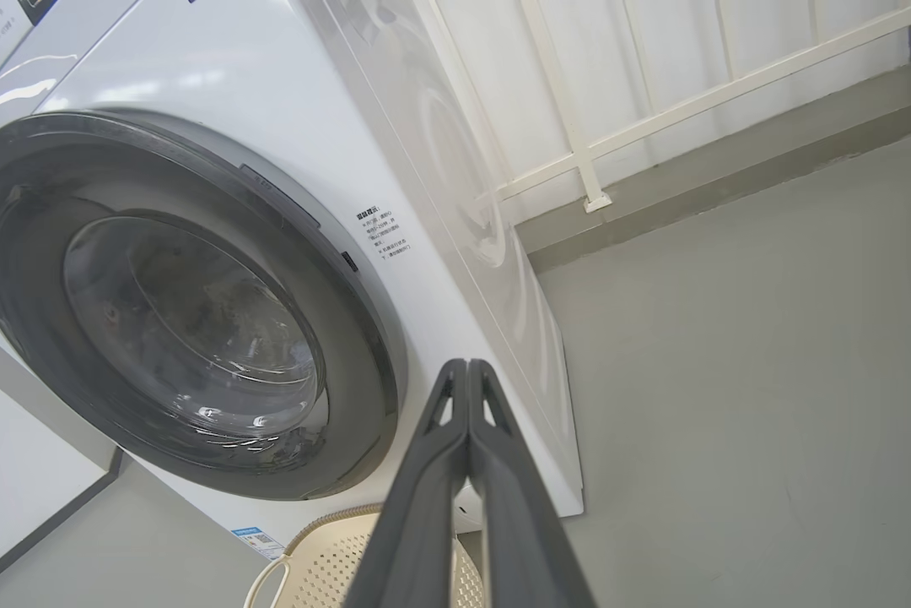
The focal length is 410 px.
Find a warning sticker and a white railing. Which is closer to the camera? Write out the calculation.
Warning sticker: pixel (377, 220), depth ≈ 35.0 cm
White railing: pixel (752, 78), depth ≈ 91.0 cm
Depths: 35.0 < 91.0
Closer: warning sticker
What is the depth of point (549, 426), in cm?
50.6
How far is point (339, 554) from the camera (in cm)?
59.3
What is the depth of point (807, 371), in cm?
55.8
